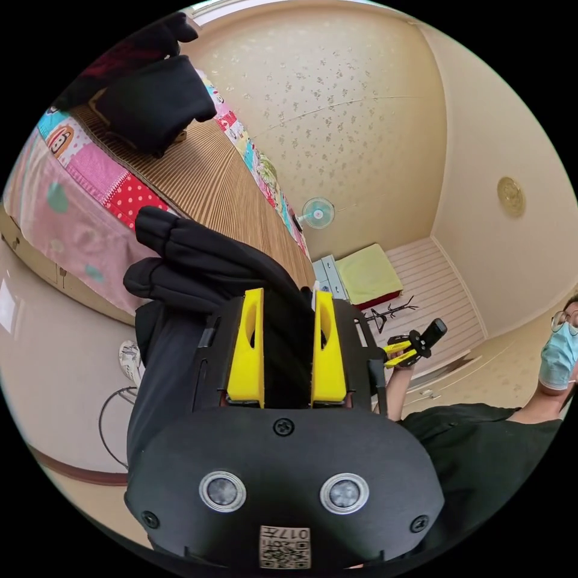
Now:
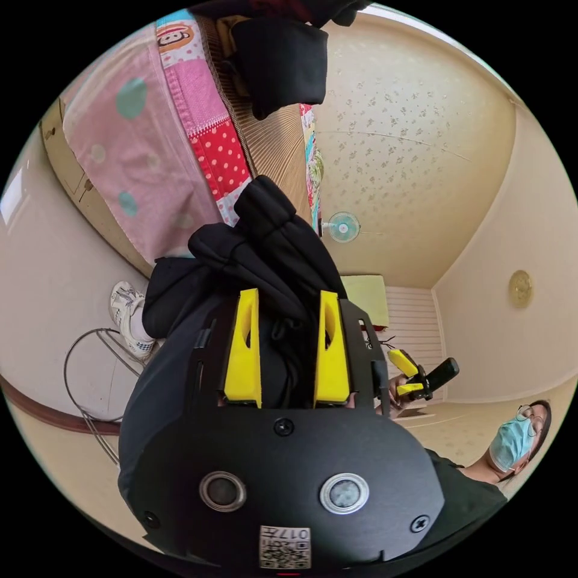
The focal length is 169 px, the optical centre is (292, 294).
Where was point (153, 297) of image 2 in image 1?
[146, 342]
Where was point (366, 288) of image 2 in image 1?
[367, 261]
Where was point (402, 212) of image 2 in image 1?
[367, 175]
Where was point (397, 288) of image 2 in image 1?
[396, 248]
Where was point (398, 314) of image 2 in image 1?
[408, 273]
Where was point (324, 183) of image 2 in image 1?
[281, 181]
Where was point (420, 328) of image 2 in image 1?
[435, 278]
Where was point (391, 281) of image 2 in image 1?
[388, 245]
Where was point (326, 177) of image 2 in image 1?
[281, 175]
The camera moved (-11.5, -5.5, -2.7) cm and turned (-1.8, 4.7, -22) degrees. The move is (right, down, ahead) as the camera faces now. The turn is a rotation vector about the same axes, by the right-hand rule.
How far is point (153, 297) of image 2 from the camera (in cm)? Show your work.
In image 1: (146, 342)
Lens distortion: too large to triangulate
Depth: about 36.3 cm
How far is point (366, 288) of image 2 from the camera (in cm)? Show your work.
In image 1: (367, 261)
Lens distortion: small
Corrected for the turn = (367, 261) rotated by (1.8, -4.7, 22) degrees = (359, 284)
Disparity in x = 359 - 366 = -7 px, too small to triangulate
Depth: about 288.5 cm
